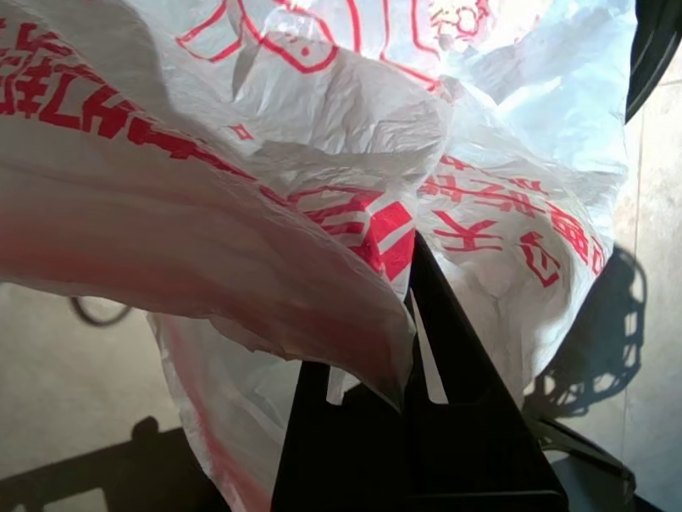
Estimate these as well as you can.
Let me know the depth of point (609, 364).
Point (609, 364) sits about 826 mm away.
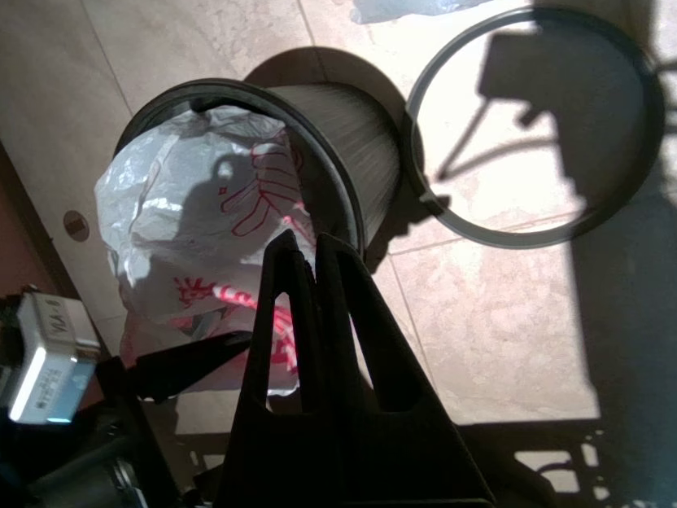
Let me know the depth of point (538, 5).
Point (538, 5) sits about 554 mm away.
